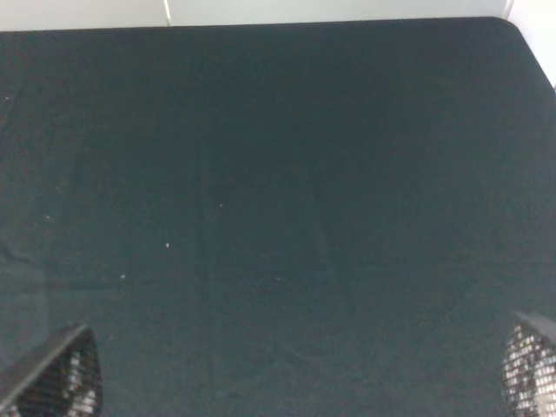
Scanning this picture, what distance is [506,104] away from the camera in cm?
56.0

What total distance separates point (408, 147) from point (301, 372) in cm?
25.3

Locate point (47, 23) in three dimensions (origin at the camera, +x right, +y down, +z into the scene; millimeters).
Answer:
(-281, -225, 646)

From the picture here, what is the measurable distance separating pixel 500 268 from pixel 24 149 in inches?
17.25

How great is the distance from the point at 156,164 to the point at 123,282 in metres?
0.129

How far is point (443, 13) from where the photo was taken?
65.5cm

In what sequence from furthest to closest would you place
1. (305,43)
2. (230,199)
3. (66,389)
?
(305,43)
(230,199)
(66,389)

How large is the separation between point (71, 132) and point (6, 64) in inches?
5.67

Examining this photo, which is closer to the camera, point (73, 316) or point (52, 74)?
point (73, 316)

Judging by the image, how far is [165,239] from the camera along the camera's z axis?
443mm

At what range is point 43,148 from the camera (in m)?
0.506

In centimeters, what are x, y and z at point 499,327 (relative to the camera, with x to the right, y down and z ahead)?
(16.3, 8.8, 39.8)

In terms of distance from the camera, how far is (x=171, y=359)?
37.6cm

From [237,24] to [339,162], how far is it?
25.6cm

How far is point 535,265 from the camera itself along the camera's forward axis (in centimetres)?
43.3

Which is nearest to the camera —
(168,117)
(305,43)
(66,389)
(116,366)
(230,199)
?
(66,389)

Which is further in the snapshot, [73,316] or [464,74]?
[464,74]

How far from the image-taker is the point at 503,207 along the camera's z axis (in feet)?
1.549

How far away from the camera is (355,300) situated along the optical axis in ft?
1.345

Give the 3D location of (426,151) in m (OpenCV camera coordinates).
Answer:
(0.142, -0.056, 0.515)

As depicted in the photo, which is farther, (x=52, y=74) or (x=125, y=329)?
(x=52, y=74)

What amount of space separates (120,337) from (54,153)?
0.211m

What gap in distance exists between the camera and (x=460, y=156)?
1.675 feet
